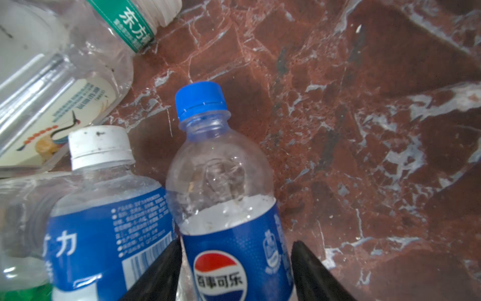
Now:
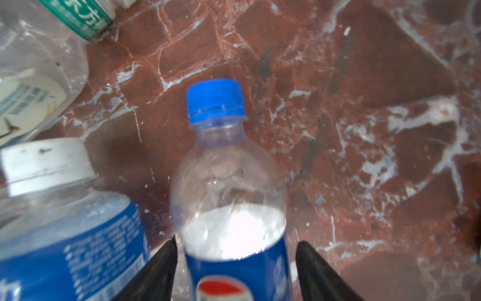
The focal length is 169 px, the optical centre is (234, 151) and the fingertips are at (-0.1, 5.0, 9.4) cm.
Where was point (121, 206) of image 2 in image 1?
[155, 186]
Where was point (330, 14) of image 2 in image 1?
[340, 15]
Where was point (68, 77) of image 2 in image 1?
[117, 84]
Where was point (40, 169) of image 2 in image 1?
[96, 148]
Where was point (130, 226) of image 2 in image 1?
[162, 203]
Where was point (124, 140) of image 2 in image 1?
[158, 135]
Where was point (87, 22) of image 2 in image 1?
[136, 36]
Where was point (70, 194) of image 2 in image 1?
[115, 172]
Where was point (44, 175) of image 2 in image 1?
[98, 153]
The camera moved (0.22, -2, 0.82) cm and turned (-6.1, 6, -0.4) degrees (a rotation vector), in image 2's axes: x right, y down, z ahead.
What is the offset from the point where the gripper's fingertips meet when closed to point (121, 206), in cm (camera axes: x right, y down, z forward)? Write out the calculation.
Same point in image 1: (155, 186)
Lens distortion: small
With the camera's turn undone = (155, 186) rotated by (6.1, -6, 0.4) degrees = (134, 168)
Parallax in y = 168 - 206 = -38 px
Pixels from centre = 168 - 151 = 17 px
Depth = (focal length × move down - pixels from centre × move ahead) / parallax = (169 × (-2) - 17 × 0.82) / (-38) = (-338 - 13.94) / (-38) = -351.94 / (-38) = 9.3 cm
Right of the camera ≈ -6.1 cm
Down from the camera ≈ 2.8 cm
Offset = (right, down, depth) - fingertips = (-6.1, 2.8, 9.3) - (-0.1, 5.0, 9.4) = (-6.0, -2.2, -0.1) cm
Would closing now pinch that exact spot? no
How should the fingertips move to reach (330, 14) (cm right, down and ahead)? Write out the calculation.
Same point in image 1: (340, 15)
Lens distortion: small, but non-square pixels can throw off triangulation
Depth by eye ≈ 11.2 cm
Right of the camera ≈ 6.4 cm
Down from the camera ≈ -8.5 cm
Offset = (right, down, depth) - fingertips = (6.4, -8.5, 11.2) - (-0.1, 5.0, 9.4) = (6.5, -13.5, 1.8) cm
Would closing now pinch that exact spot? no
